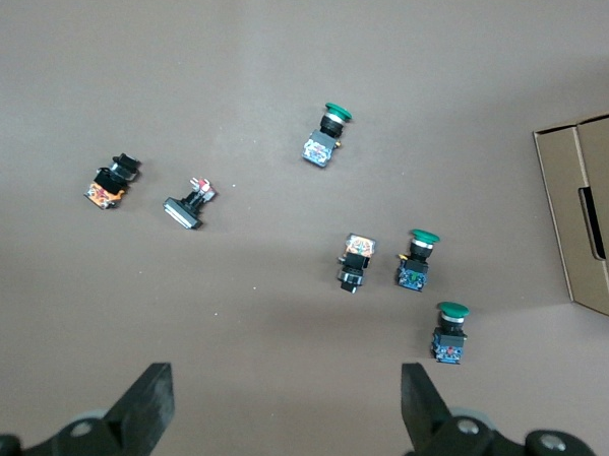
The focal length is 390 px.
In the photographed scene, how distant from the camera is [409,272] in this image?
515 mm

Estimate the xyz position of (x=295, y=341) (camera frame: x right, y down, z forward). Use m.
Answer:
(-0.013, 0.161, 0.554)

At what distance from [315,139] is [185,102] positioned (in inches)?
7.28

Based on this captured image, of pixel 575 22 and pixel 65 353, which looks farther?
pixel 65 353

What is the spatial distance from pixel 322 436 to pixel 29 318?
457mm

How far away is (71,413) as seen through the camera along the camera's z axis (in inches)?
22.73

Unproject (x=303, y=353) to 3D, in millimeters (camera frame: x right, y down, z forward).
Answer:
(-1, 179, 555)

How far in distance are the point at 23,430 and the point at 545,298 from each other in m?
0.780

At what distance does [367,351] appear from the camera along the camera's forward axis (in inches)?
21.70

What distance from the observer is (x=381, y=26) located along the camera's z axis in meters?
0.513

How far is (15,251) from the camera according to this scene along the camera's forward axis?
0.559m

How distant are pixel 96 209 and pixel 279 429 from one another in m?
0.407

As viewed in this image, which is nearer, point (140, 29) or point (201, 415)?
point (140, 29)

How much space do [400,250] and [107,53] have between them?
1.560ft

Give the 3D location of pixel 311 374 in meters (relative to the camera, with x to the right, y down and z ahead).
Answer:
(0.010, 0.209, 0.557)

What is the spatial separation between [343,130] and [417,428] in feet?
1.459

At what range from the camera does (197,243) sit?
54.7 centimetres

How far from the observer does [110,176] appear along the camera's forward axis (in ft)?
1.693

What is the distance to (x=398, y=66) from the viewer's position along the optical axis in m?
0.516

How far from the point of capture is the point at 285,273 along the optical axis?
54.6 cm
